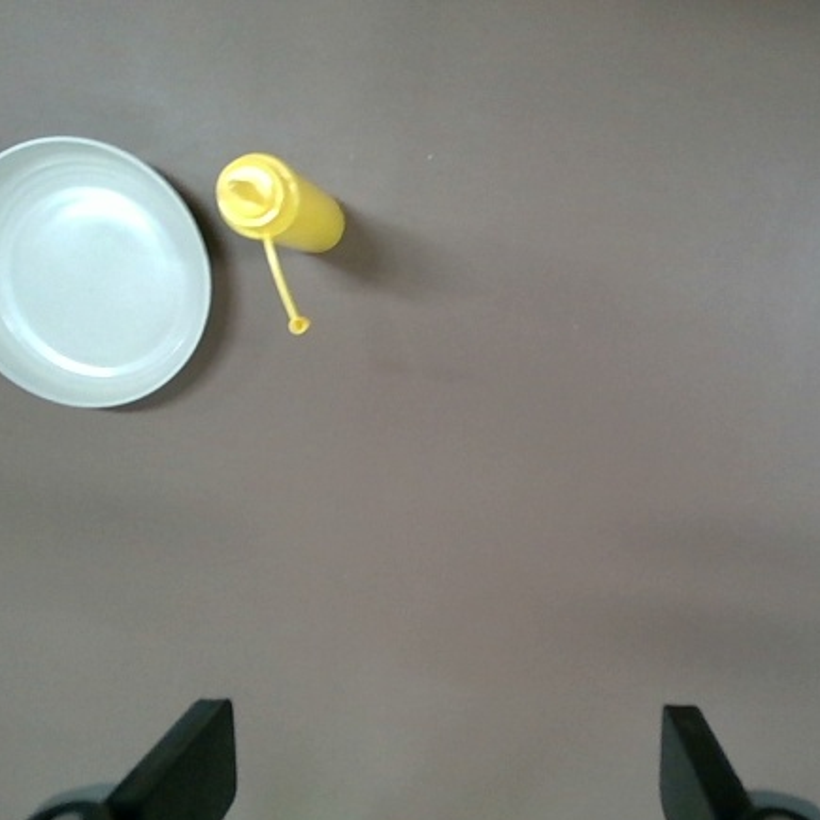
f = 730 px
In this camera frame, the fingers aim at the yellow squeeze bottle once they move up.
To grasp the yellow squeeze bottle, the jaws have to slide left.
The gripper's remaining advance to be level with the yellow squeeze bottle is 276 mm.
